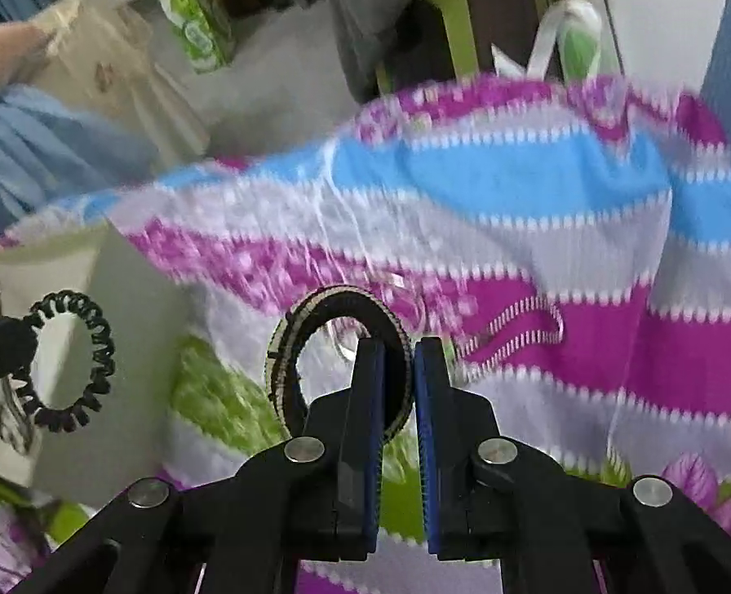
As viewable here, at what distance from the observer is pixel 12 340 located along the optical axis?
155 mm

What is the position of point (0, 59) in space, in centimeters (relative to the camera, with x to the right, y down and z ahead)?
(-47.8, -27.9, 46.2)

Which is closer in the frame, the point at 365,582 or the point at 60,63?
the point at 365,582

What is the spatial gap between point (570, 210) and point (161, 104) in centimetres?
81.2

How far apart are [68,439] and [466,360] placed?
0.24m

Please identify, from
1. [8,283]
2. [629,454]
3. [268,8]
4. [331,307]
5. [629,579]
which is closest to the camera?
[629,579]

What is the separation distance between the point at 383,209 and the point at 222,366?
0.17m

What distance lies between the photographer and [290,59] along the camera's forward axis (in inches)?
50.87

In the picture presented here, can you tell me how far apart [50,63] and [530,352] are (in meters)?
0.74

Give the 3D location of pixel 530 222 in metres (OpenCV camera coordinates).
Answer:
(0.116, -0.051, 0.336)

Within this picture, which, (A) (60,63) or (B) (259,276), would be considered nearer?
(B) (259,276)

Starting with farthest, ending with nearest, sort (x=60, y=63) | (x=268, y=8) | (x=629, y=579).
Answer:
(x=268, y=8) > (x=60, y=63) > (x=629, y=579)

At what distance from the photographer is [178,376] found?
343 millimetres

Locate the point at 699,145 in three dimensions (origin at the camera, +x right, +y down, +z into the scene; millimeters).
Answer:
(254, -106, 306)

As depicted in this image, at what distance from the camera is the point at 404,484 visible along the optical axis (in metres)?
0.27

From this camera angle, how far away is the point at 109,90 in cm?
71.7

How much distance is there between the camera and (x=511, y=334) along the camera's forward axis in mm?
294

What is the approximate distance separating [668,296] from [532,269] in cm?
9.3

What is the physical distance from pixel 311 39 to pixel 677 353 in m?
1.36

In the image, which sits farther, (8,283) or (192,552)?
(8,283)

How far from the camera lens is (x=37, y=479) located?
21.7 cm

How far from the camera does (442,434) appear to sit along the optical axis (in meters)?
0.09

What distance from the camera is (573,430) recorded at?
252 millimetres
